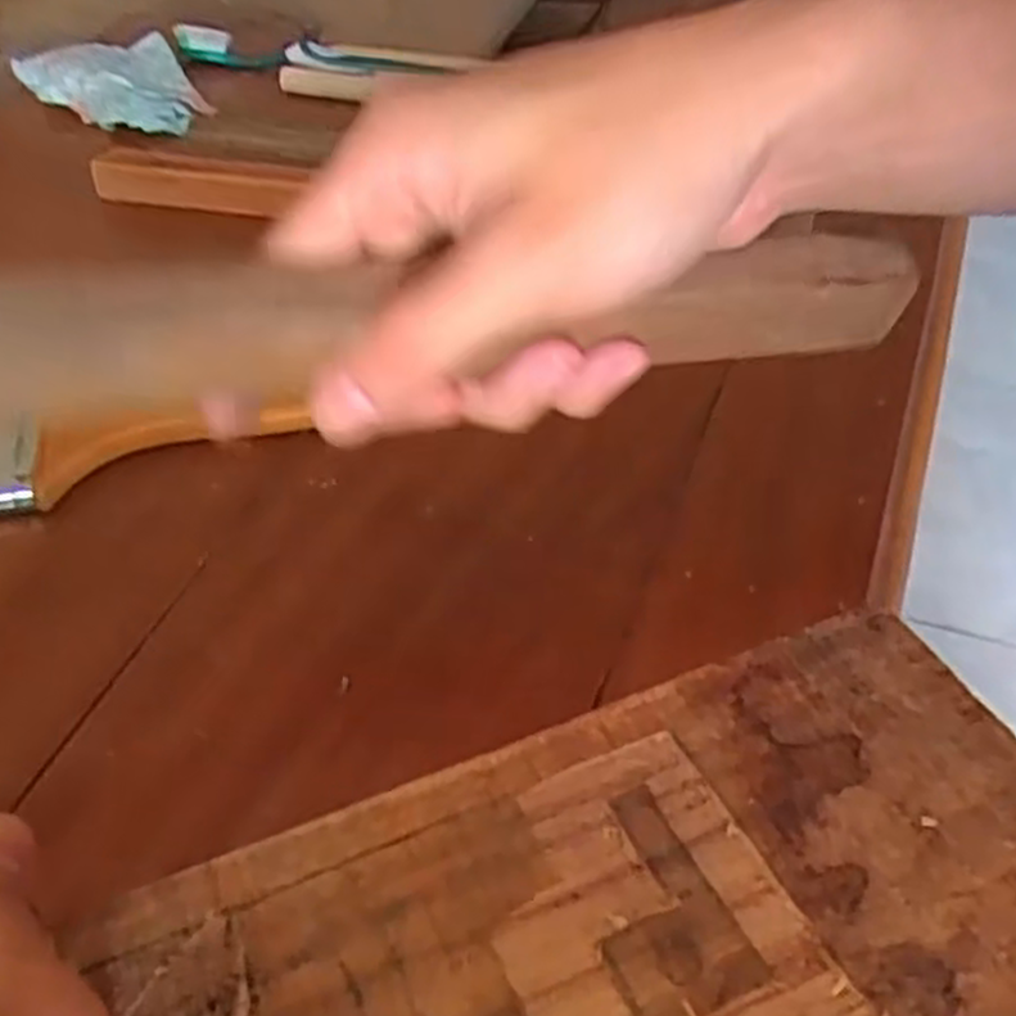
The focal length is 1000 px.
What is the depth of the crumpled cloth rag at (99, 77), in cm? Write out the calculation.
Edge pixels: (11, 62), (210, 112)
True size: about 11.0 cm
Apparent size = sqrt((210 - 11)^2 + (112 - 62)^2) = 205 px
Distance from the camera = focal length * true size / apparent size = 1000 * 11.0 / 205 = 53.7 cm
